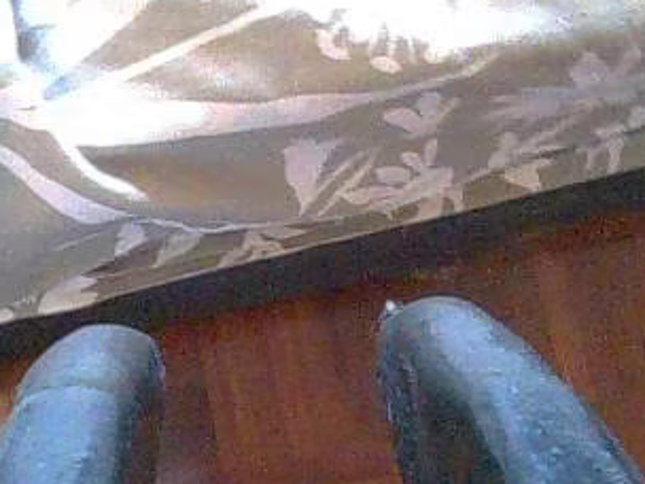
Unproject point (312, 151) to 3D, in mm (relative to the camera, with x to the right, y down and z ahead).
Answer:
(-5, -37, 354)

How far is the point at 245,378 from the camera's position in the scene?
68.2 centimetres

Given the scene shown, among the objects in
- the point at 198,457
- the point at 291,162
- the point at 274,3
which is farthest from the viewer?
the point at 198,457

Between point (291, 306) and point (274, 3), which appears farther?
point (291, 306)

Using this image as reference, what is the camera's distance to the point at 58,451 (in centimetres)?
6.5

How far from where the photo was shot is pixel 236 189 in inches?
14.10

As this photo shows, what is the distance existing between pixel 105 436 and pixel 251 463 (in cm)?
62.6

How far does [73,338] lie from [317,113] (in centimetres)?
25.5

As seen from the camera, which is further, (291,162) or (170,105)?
(291,162)

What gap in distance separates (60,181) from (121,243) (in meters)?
0.06

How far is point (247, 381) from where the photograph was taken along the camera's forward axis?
2.236 ft

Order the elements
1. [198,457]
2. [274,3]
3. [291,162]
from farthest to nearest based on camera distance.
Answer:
[198,457] > [291,162] > [274,3]

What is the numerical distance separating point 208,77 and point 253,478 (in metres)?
0.44

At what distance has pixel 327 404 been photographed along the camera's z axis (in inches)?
26.89

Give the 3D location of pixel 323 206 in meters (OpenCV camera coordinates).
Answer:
(-0.001, -0.016, 0.402)

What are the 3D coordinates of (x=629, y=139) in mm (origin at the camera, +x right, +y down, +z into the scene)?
(145, -48, 419)

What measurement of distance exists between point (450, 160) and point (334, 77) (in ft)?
0.31

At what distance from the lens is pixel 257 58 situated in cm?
30.6

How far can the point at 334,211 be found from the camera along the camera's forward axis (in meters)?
0.41

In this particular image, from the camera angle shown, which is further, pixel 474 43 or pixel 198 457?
pixel 198 457

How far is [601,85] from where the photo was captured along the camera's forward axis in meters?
0.36

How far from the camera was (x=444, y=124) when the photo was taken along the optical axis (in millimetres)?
364

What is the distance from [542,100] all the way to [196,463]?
432mm
